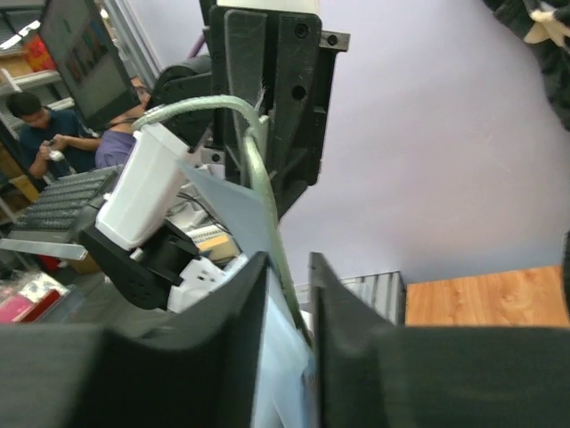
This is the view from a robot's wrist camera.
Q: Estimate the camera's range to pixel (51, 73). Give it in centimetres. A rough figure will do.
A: approximately 378 centimetres
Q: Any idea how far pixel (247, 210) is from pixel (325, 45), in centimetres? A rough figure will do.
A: approximately 12 centimetres
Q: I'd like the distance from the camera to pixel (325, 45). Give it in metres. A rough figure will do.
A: approximately 0.22 metres
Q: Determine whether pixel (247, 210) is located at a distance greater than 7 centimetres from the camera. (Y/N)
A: Y
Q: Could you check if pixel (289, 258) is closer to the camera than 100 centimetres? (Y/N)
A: Y
